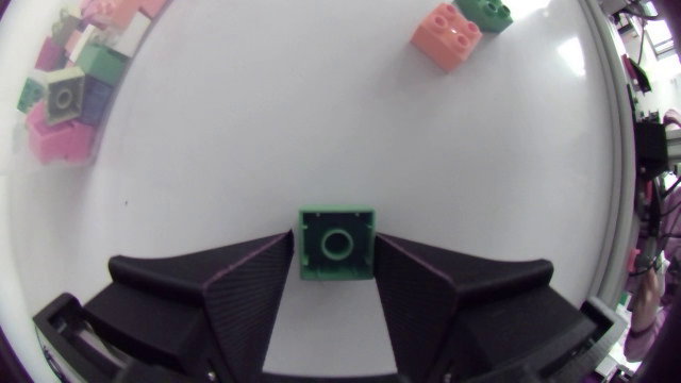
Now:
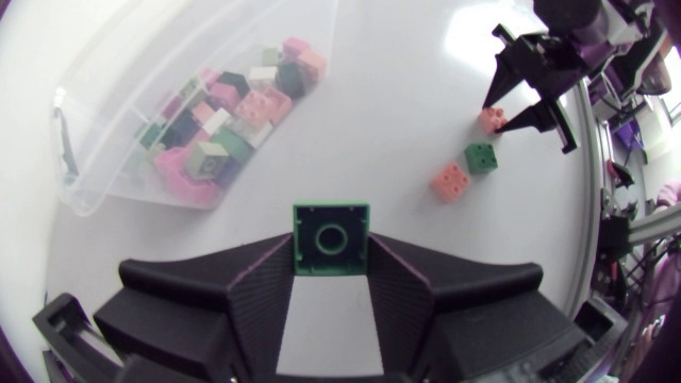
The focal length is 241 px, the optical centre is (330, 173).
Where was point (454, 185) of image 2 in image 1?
[457, 34]
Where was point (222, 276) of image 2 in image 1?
on the gripper
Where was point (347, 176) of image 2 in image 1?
[260, 47]
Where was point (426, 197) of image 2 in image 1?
[409, 62]
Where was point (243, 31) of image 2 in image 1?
out of view
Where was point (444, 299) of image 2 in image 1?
on the gripper
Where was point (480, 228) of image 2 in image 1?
[508, 113]
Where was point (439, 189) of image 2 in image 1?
[432, 42]
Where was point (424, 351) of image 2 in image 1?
on the gripper
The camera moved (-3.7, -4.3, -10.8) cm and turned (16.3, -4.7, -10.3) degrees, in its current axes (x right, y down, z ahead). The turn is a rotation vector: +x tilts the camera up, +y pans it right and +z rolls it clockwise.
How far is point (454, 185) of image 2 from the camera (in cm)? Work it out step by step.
In image 1: (457, 34)
Lens distortion: too large to triangulate
Estimated depth ≈ 21.9 cm
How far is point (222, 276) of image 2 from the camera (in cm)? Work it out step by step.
In image 1: it moves with the camera, so can't triangulate
Estimated depth ≈ 4.6 cm
